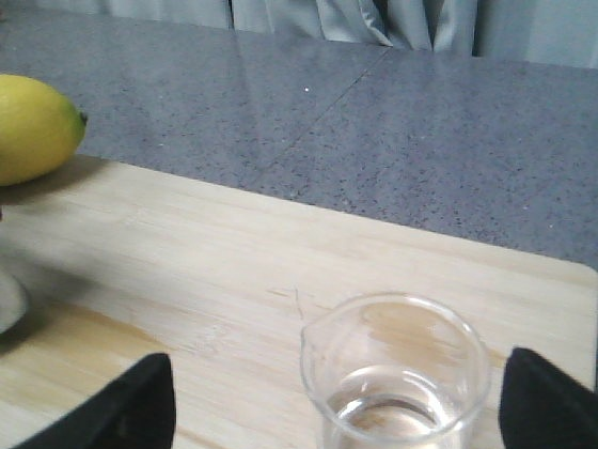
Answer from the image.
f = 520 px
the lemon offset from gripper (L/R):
left: 0.170 m
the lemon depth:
0.299 m
